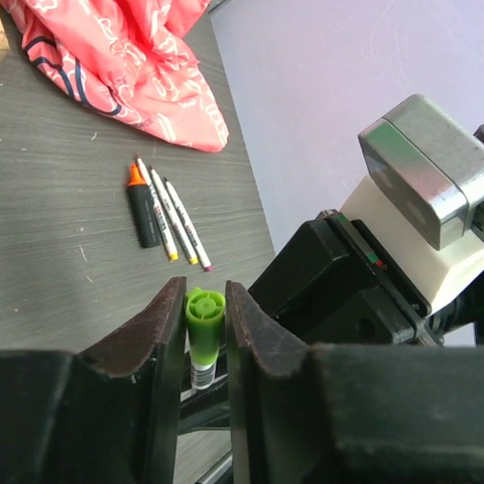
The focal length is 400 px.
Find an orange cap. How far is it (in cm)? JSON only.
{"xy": [136, 178], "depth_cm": 45.4}
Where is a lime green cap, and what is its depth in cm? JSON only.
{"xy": [206, 305], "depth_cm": 12.2}
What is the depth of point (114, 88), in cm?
42.7
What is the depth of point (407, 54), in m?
0.582
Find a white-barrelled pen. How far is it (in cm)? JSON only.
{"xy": [170, 246], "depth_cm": 47.5}
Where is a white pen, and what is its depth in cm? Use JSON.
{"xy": [204, 259], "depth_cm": 51.8}
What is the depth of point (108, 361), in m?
0.073
